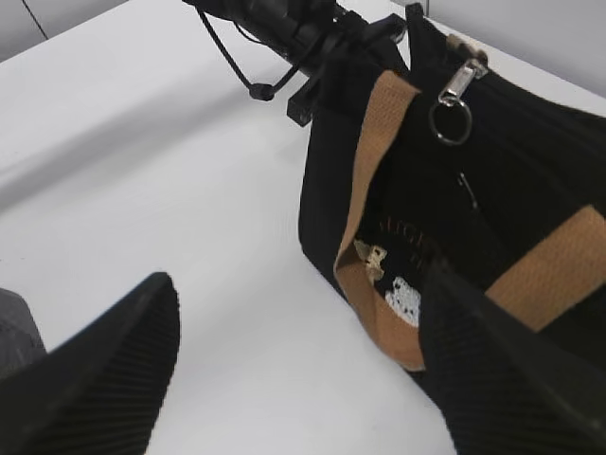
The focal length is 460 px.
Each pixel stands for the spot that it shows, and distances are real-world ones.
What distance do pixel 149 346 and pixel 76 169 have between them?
20.39 inches

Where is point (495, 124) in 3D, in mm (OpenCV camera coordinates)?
(92, -42, 226)

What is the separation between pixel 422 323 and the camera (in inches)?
4.64

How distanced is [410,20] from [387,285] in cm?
17.2

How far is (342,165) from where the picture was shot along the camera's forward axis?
301mm

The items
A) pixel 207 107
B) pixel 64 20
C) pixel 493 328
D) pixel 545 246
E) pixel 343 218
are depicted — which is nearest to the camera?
pixel 493 328

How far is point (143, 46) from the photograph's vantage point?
695 millimetres

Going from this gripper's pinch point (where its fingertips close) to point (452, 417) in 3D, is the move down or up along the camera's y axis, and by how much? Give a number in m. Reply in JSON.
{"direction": "down", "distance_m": 0.020}

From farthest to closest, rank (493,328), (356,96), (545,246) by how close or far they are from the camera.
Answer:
(356,96)
(545,246)
(493,328)

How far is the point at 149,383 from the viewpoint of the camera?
0.101 m

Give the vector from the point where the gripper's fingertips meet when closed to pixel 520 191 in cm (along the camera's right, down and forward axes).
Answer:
(10.2, -3.4, 9.9)

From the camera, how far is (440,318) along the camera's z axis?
106mm

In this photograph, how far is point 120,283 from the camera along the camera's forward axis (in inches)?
17.24

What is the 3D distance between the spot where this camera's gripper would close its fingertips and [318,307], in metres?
0.271

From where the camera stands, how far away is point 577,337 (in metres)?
0.205

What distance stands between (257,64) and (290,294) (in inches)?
13.36

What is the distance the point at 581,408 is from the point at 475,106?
19.0 cm

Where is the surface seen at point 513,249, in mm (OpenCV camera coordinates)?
(100, 19, 225)

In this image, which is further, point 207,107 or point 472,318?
point 207,107

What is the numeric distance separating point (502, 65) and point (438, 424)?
1.323 feet

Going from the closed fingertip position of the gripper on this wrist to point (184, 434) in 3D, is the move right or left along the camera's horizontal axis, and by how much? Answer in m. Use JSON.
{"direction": "left", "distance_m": 0.088}

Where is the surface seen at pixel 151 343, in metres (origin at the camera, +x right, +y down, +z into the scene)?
(-0.033, 0.029, 0.101)

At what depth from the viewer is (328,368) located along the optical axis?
0.354 m

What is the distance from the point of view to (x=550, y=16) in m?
0.499

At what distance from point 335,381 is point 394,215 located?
0.140 meters

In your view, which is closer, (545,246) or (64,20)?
(545,246)
